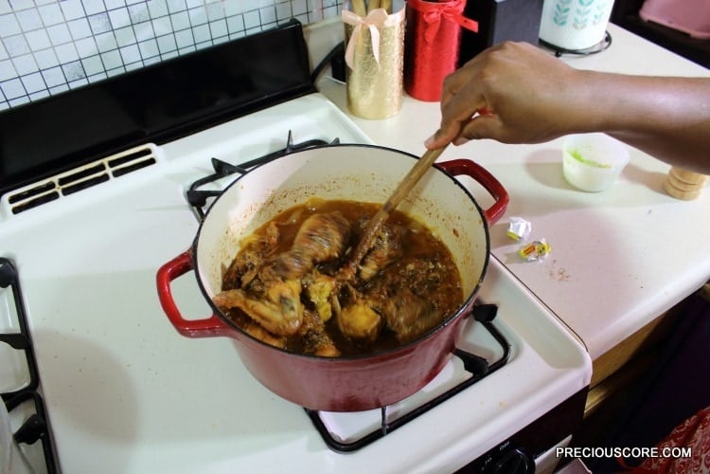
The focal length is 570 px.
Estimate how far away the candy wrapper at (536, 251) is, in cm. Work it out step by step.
Opposite edges: (518, 255), (550, 245)
Physical size: about 4.8 cm
Size in pixels = sqrt((550 - 518)^2 + (255 - 245)^2) = 34 px
Depth = focal length * physical size / size in pixels = 570 * 4.8 / 34 = 80.5 cm
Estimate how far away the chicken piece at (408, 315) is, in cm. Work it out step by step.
Opposite edges: (391, 331), (433, 302)
Physical size: about 6.1 cm
Size in pixels = sqrt((433 - 391)^2 + (331 - 302)^2) = 51 px
Depth = focal length * physical size / size in pixels = 570 * 6.1 / 51 = 68.2 cm
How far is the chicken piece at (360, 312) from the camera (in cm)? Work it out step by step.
Opposite edges: (353, 289), (353, 339)
Physical size: about 6.1 cm
Size in pixels = 339 - 289 = 50 px
Depth = focal length * physical size / size in pixels = 570 * 6.1 / 50 = 69.5 cm
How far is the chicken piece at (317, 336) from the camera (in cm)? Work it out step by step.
Opposite edges: (305, 310), (331, 357)
Physical size: about 6.4 cm
Size in pixels = sqrt((331 - 305)^2 + (357 - 310)^2) = 54 px
Depth = focal length * physical size / size in pixels = 570 * 6.4 / 54 = 67.6 cm
